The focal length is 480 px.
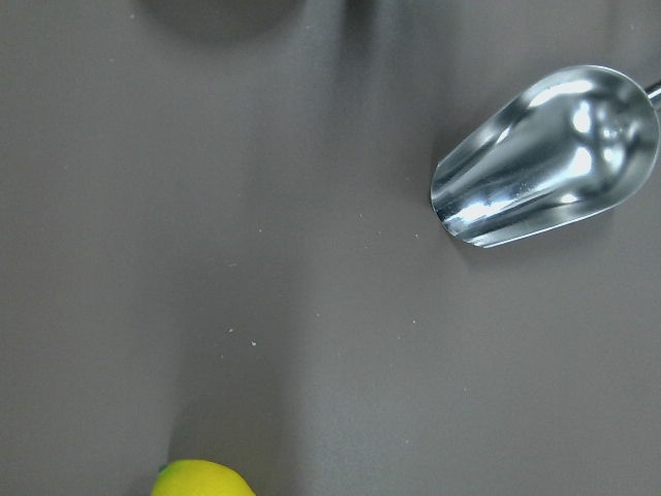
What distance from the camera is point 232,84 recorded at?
356 millimetres

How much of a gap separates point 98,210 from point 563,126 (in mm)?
336

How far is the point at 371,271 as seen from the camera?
35.1 centimetres

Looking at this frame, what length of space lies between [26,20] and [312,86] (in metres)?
0.223

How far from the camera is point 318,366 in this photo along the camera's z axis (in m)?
0.350

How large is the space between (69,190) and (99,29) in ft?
0.406

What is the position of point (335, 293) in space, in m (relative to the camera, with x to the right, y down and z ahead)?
(0.002, 0.035, 0.351)

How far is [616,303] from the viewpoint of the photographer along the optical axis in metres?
0.348

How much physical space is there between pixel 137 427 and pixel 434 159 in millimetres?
294

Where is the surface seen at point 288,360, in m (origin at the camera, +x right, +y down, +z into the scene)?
(-0.032, 0.083, 0.350)

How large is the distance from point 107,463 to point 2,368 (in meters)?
0.105

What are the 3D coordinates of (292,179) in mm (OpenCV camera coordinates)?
(-29, -50, 353)

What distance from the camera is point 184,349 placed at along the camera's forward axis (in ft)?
1.152

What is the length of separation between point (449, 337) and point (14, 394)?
0.323 m

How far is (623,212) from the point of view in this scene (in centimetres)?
35.0

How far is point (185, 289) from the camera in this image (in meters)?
0.352

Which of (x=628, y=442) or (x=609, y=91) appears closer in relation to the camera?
(x=609, y=91)

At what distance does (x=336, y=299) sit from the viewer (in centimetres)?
35.1

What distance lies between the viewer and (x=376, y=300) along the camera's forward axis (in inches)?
13.80

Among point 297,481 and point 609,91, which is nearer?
point 609,91
